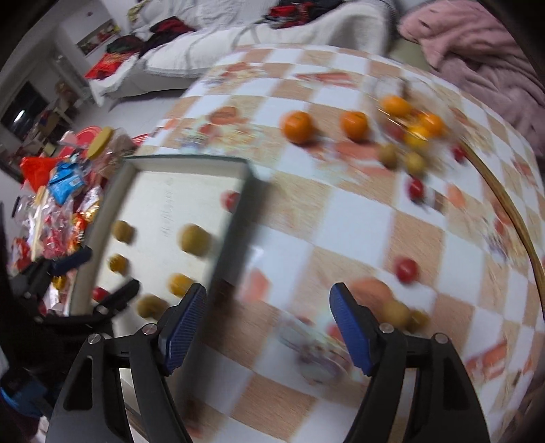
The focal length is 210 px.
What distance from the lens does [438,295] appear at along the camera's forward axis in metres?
0.14

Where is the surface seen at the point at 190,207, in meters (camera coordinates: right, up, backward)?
(-0.085, 0.028, -0.220)

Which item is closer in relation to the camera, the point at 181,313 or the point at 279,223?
the point at 181,313

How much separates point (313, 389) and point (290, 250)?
129 mm

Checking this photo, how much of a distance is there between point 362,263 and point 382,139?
15.4 centimetres

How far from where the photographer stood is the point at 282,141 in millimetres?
231

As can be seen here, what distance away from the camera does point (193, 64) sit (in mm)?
808

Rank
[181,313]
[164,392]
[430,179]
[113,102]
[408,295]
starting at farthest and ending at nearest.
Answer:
[113,102]
[430,179]
[408,295]
[181,313]
[164,392]

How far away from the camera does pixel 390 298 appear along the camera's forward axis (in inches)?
6.05

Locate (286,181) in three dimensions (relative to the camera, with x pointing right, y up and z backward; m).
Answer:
(0.020, 0.053, -0.211)

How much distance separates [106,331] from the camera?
101 mm

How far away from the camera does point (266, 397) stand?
5.73 inches

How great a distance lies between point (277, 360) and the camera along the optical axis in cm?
15.7

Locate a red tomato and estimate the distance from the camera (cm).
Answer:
[406, 269], 14.4 cm

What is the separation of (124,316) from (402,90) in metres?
0.46

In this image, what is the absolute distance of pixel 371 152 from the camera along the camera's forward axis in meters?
0.20

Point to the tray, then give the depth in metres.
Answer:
(235, 218), 0.182 metres

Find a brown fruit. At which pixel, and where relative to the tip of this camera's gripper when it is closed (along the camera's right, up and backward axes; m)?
(394, 313), offset (0.097, -0.026, -0.002)

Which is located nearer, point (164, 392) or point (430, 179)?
point (164, 392)

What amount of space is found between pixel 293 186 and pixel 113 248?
245mm
